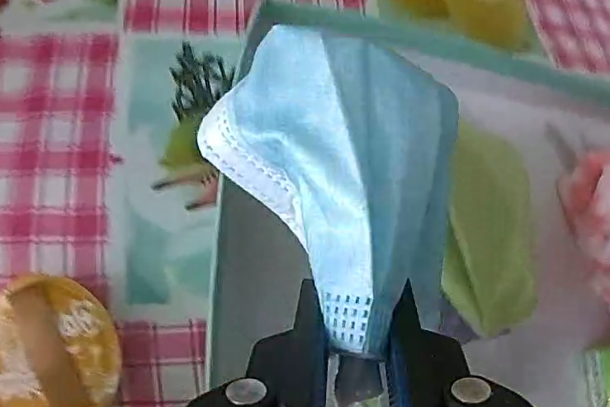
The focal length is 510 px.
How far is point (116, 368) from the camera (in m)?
0.138
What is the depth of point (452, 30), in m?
0.275
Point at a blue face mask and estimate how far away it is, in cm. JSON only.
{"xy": [341, 136], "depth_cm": 10.6}
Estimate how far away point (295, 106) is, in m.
0.113
